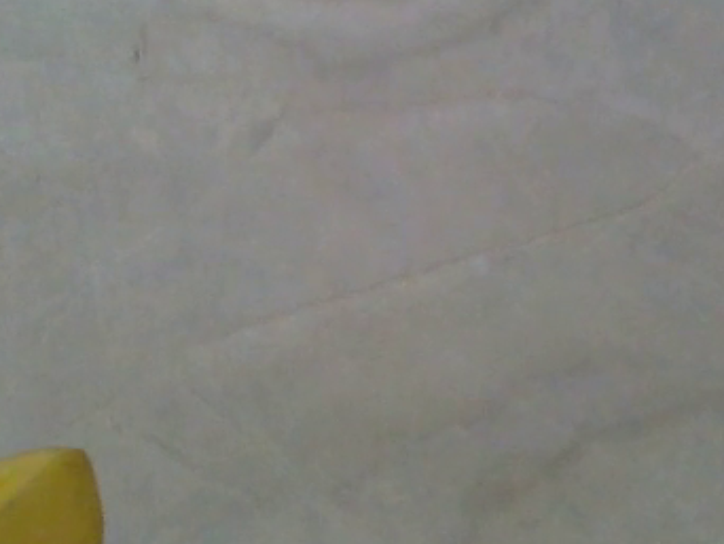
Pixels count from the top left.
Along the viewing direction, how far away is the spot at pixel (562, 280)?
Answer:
Relative to the camera, the spot at pixel (562, 280) sits at a depth of 173 millimetres.
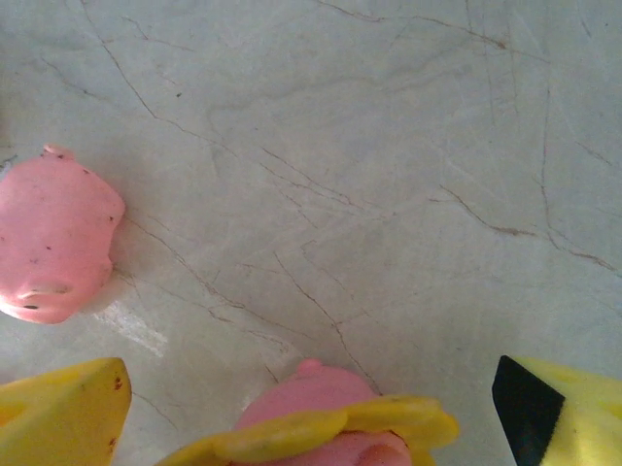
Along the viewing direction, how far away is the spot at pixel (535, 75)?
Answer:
Relative to the camera, the spot at pixel (535, 75) sits at a depth of 108 millimetres.
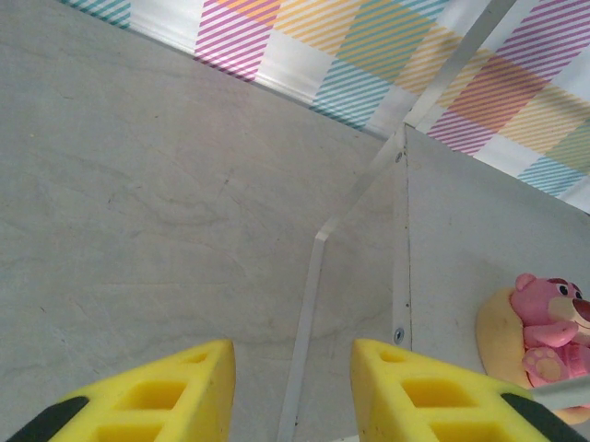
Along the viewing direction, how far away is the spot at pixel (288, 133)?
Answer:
Relative to the camera, the spot at pixel (288, 133) sits at a depth of 471 millimetres.
